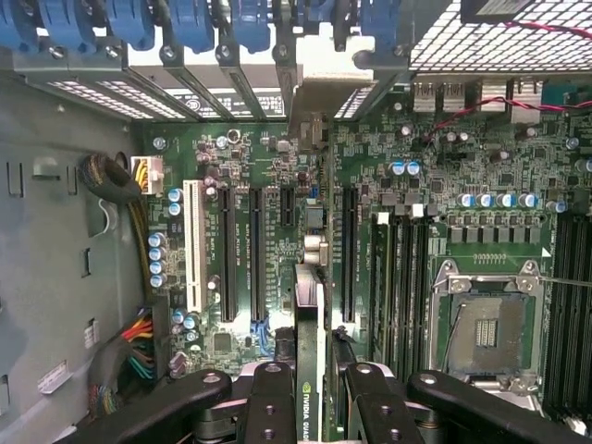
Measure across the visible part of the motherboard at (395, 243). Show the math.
True size ≈ 28.6 cm
Edges: (150, 221), (573, 260)
Apparent size = √((573 − 150)² + (260 − 221)²) = 425 px
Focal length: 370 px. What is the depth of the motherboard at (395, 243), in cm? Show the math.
Depth = focal length × true size ÷ apparent size = 370 × 28.6 ÷ 425 = 24.9 cm
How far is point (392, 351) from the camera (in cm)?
25.1
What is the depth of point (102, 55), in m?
0.13
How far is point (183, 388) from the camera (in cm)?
9.3
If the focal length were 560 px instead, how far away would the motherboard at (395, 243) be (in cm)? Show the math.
Depth = focal length × true size ÷ apparent size = 560 × 28.6 ÷ 425 = 37.7 cm
